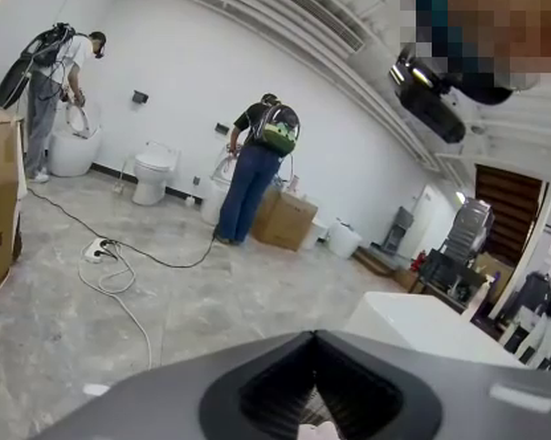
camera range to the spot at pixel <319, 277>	197.1 centimeters.
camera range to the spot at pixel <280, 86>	248.8 centimeters.
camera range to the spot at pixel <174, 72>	207.5 centimeters.
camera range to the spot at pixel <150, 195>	192.7 centimeters.
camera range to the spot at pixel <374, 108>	273.2 centimeters.
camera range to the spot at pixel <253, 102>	247.6 centimeters.
